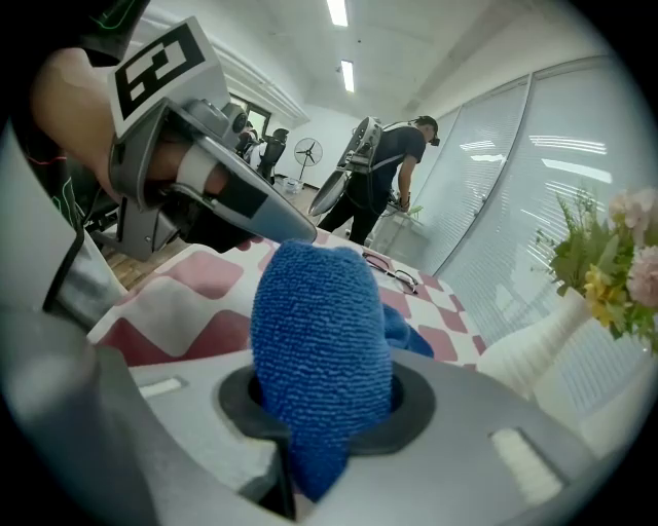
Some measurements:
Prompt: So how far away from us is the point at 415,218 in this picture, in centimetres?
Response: 135 cm

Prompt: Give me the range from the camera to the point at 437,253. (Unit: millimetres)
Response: 1039 mm

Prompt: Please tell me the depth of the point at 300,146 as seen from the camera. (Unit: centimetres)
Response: 303 cm

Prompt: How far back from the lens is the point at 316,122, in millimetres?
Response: 2828 mm

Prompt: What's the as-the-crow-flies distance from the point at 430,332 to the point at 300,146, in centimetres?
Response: 401 cm

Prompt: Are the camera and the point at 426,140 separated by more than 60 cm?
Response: Yes

